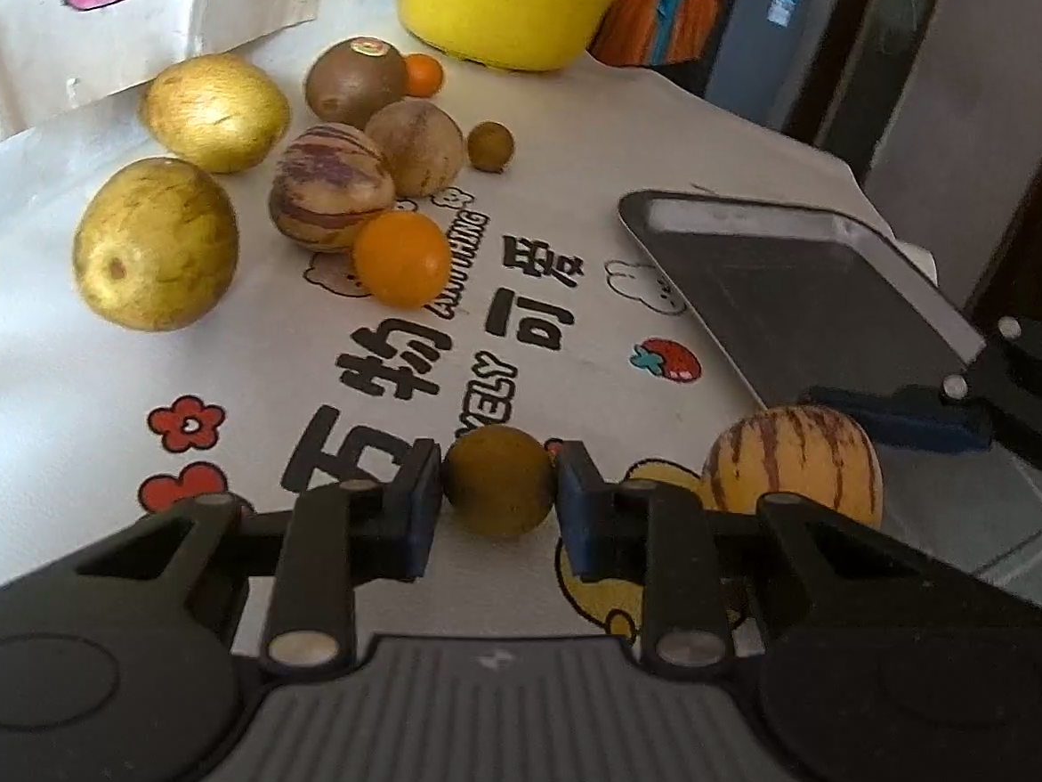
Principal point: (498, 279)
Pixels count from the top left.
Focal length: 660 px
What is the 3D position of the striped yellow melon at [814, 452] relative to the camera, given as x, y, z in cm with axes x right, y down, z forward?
(7.9, 3.9, 14.9)
